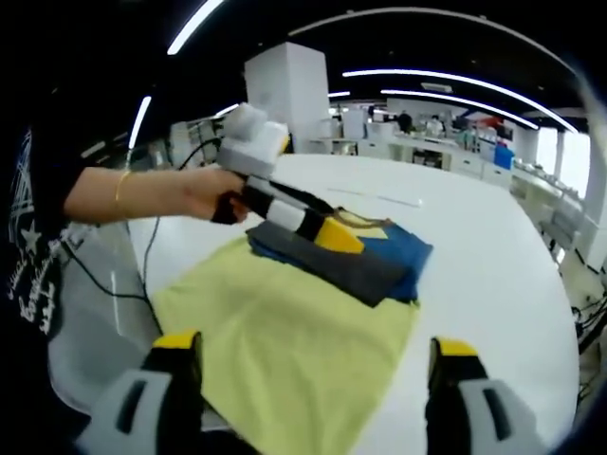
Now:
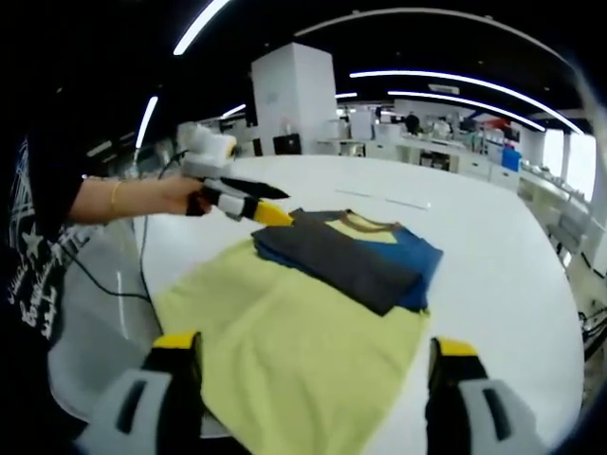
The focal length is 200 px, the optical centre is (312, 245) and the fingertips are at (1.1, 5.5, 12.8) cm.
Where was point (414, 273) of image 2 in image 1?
[404, 266]
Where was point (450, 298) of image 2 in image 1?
[441, 292]
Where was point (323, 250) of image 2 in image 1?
[316, 246]
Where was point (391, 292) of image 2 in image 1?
[382, 285]
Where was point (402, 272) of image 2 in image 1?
[393, 266]
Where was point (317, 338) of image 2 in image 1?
[311, 331]
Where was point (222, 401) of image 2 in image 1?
[222, 396]
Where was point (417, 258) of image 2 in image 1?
[407, 252]
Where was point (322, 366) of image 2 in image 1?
[317, 357]
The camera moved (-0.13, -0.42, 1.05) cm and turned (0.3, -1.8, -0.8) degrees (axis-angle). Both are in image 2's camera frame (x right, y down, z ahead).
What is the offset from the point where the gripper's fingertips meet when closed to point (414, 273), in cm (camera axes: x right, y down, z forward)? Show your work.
Same point in image 1: (404, 266)
Lens distortion: small
With the camera's turn undone = (404, 266) rotated by (-0.3, 1.8, 0.8) degrees = (411, 269)
Disparity in y = 269 - 273 = -4 px, too small to triangulate
Depth ≈ 25.7 cm
Right of the camera ≈ 14.6 cm
Down from the camera ≈ 4.0 cm
Offset = (right, down, depth) - fingertips = (14.6, 4.0, 25.7) - (1.1, 5.5, 12.8) = (13.5, -1.5, 12.9) cm
Between the fingers? no
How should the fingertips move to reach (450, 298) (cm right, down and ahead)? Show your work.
Same point in image 1: (441, 292)
Lens distortion: too large to triangulate
Depth ≈ 22.3 cm
Right of the camera ≈ 19.2 cm
Down from the camera ≈ 7.3 cm
Offset = (right, down, depth) - fingertips = (19.2, 7.3, 22.3) - (1.1, 5.5, 12.8) = (18.1, 1.8, 9.5) cm
Between the fingers? no
